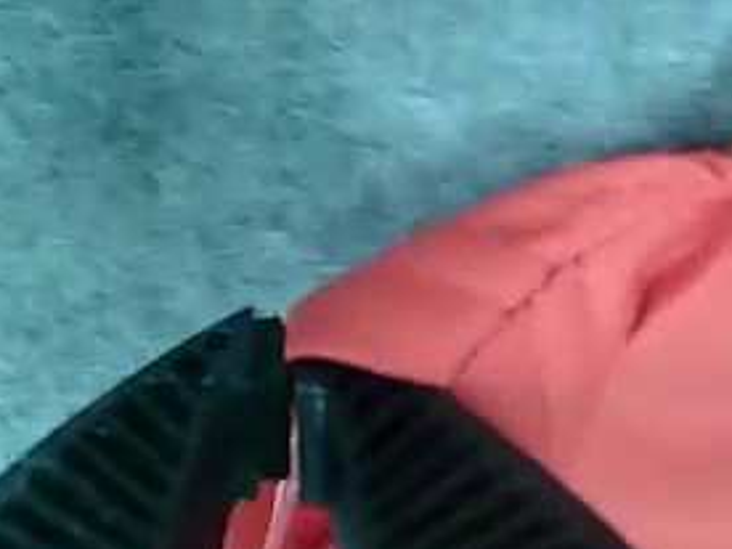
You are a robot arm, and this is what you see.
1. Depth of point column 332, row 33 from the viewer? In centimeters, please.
Estimated at 14.3 cm.
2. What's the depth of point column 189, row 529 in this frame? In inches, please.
The camera is 4.2 in from point column 189, row 529.
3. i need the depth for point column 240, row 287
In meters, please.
I'd estimate 0.174 m.
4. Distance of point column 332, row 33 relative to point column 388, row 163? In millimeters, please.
Just about 20 mm.
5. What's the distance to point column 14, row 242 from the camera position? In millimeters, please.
177 mm from the camera.
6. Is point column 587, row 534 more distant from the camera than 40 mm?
yes
